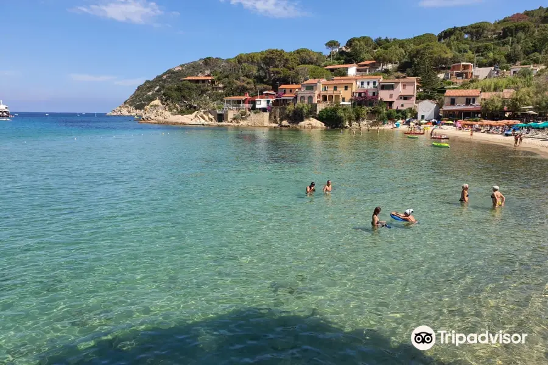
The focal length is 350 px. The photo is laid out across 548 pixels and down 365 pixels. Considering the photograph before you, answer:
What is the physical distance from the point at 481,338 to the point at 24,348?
9769 millimetres

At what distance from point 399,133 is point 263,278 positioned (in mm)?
63304

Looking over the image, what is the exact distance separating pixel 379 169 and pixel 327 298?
72.1 feet

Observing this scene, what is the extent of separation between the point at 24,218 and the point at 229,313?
481 inches

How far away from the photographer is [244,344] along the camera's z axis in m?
7.46

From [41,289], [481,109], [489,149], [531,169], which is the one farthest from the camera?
[481,109]

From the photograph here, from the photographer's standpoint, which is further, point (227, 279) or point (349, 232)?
point (349, 232)

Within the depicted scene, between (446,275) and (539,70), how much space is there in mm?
90109

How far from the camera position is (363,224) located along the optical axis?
15.3m

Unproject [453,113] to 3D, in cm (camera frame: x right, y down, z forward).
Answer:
(3881, -1491, 7538)

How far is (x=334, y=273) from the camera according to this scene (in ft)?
34.9

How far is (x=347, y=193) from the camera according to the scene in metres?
21.2

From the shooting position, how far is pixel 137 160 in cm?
3441

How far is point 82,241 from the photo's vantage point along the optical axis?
12.9 meters

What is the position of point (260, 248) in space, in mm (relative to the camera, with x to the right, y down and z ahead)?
(-491, 2369, 12531)

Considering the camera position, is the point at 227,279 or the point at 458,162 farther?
the point at 458,162

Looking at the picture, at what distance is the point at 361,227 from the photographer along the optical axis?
585 inches

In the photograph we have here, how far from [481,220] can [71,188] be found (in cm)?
2275

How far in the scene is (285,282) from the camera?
1003cm

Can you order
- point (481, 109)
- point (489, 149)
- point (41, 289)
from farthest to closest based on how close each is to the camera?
point (481, 109) → point (489, 149) → point (41, 289)

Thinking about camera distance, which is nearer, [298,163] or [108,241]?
[108,241]

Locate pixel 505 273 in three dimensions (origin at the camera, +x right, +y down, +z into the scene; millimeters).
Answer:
(6989, 2753, 10570)

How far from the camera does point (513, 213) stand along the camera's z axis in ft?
55.2
